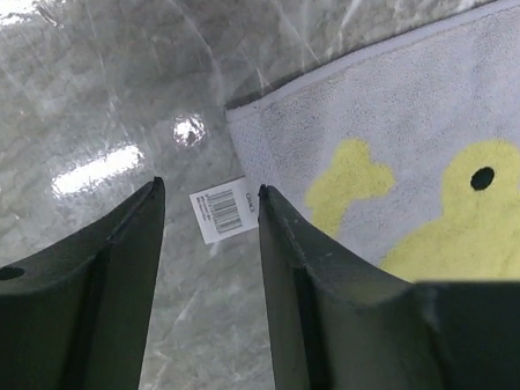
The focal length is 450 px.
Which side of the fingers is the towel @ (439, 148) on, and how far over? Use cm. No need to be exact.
right: 11 cm
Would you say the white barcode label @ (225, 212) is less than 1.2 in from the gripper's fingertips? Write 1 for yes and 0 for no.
0
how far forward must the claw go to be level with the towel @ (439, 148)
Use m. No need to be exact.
0.07 m
